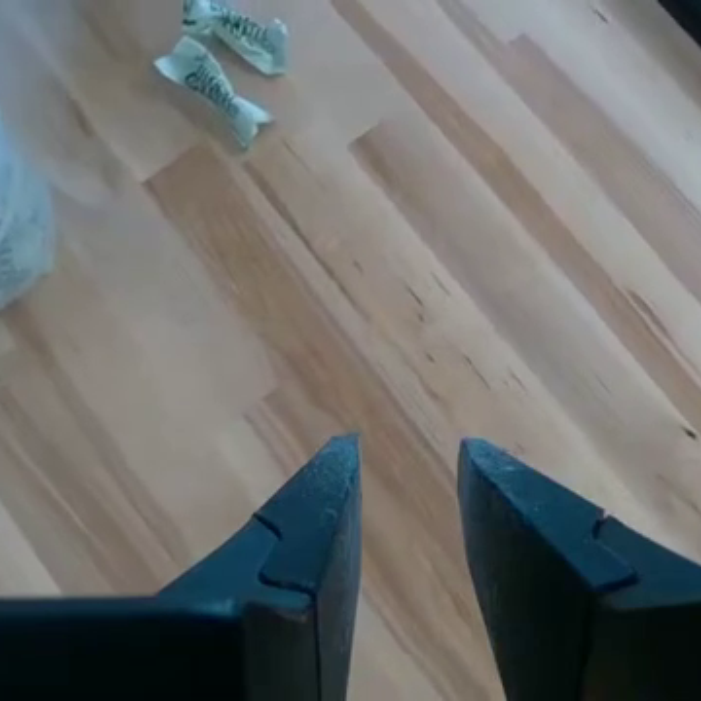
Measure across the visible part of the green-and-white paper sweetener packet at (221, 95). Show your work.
Physical size ≈ 5.8 cm
Edges: (173, 51), (258, 129)
Size in pixels = √((258 - 173)² + (129 - 51)²) = 115 px
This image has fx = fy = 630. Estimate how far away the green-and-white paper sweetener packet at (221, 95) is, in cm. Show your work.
Depth = focal length × physical size / size in pixels = 630 × 5.8 / 115 = 31.8 cm
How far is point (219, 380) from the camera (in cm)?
28.7
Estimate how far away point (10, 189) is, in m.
0.237
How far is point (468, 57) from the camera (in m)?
0.323
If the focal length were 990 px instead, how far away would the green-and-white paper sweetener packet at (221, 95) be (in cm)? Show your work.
Depth = focal length × physical size / size in pixels = 990 × 5.8 / 115 = 49.9 cm
